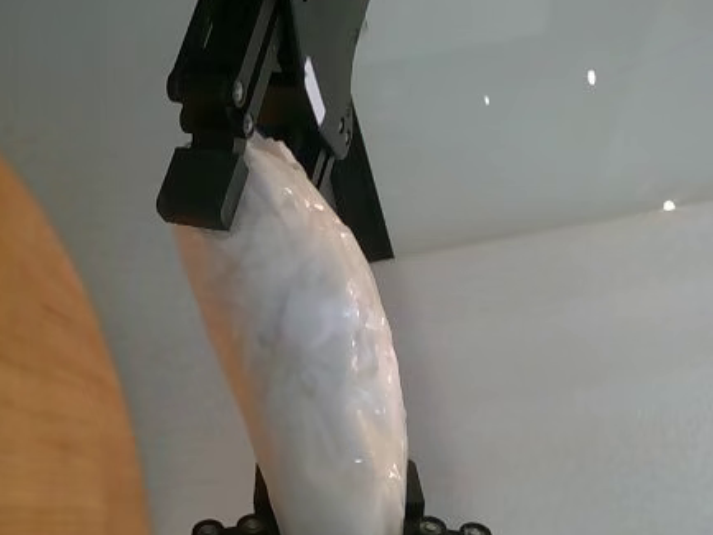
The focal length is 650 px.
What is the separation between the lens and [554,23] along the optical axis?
1006 millimetres

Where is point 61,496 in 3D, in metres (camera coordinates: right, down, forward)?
(-0.206, 0.161, 0.428)

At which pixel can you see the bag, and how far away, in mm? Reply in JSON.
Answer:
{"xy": [316, 371], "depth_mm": 148}

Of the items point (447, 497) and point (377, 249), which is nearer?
point (447, 497)

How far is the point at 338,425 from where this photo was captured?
0.144 m

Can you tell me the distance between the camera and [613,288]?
0.726 metres

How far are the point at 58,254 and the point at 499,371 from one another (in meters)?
0.438

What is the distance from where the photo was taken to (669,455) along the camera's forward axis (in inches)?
24.22

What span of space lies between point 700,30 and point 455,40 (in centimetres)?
33.5

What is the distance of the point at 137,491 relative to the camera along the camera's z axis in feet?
1.908

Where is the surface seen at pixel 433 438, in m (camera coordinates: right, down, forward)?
(0.075, 0.168, 0.637)

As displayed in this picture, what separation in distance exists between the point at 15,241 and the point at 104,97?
2.045 feet

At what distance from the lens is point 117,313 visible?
2.506 feet

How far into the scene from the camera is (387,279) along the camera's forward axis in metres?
0.749

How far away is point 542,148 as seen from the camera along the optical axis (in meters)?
0.870

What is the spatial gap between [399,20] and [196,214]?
96.8cm

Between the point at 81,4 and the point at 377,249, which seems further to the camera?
the point at 81,4

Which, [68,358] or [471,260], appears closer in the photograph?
[68,358]
